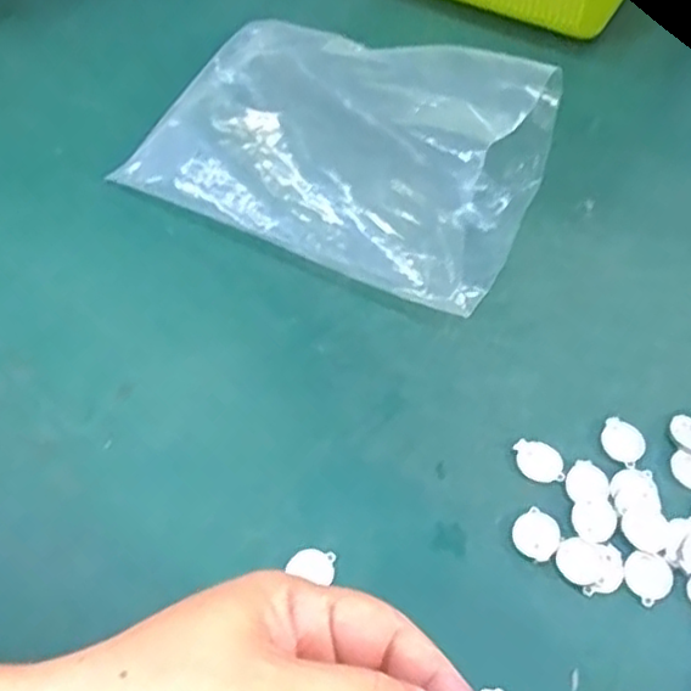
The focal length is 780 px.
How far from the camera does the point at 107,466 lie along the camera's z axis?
0.310 metres

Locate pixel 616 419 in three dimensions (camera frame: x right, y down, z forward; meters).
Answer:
(0.111, 0.030, 0.323)

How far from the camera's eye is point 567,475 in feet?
1.011

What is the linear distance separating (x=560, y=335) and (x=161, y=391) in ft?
0.580

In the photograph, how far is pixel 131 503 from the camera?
30.4 cm

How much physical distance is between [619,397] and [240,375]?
16.1cm

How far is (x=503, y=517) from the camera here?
11.76 inches

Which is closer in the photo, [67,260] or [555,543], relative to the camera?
[555,543]

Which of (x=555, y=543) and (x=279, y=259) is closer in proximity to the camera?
(x=555, y=543)

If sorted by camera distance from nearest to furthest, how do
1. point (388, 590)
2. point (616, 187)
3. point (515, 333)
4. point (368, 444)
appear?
point (388, 590) → point (368, 444) → point (515, 333) → point (616, 187)

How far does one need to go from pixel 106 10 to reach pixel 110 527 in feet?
1.130

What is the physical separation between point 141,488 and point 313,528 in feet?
0.230

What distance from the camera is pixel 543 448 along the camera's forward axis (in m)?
0.315

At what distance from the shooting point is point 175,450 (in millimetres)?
315

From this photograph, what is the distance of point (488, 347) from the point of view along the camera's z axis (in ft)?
1.133

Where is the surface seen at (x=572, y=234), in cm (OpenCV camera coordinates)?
(11.3, -5.5, 39.0)

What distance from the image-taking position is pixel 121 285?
0.360 metres

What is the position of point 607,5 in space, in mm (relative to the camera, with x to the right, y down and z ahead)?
(153, -199, 459)

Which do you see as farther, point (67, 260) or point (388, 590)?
point (67, 260)

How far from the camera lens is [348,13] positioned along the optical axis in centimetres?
49.3

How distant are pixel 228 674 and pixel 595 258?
10.71 inches

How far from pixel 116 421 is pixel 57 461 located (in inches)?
1.08

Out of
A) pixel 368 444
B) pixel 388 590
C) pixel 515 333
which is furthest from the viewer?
pixel 515 333
